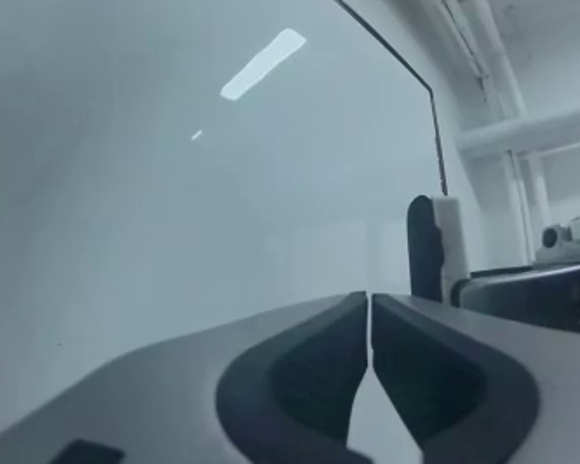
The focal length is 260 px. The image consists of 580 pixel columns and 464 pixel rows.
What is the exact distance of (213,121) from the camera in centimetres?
24.2

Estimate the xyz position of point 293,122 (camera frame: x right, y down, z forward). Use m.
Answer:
(0.000, -0.129, 0.301)

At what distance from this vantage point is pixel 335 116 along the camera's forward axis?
348mm

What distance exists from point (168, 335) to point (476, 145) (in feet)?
6.744

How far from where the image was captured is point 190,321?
22.3cm

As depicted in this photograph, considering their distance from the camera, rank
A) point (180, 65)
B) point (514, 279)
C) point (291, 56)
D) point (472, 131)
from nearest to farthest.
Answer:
1. point (514, 279)
2. point (180, 65)
3. point (291, 56)
4. point (472, 131)

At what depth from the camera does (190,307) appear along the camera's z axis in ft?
0.735

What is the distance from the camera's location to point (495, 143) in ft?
4.672

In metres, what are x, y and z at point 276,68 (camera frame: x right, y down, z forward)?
(-0.027, -0.195, 0.287)

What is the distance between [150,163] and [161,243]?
6.3cm

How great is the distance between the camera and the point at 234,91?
25.4 cm

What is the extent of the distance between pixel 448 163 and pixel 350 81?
1425 millimetres

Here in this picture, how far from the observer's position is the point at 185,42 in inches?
8.70

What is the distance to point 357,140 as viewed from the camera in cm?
37.6

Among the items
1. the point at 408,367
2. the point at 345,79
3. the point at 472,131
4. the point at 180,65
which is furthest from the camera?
the point at 472,131

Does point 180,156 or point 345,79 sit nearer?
point 180,156

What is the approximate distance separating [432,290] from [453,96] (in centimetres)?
239.0

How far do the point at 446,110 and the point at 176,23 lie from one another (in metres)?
2.004

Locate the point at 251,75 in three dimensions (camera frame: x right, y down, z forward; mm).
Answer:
(-51, -169, 267)

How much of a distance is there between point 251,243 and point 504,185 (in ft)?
7.642

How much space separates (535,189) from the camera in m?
1.372

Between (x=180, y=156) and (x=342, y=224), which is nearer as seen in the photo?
(x=180, y=156)

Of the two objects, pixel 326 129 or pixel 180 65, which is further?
pixel 326 129
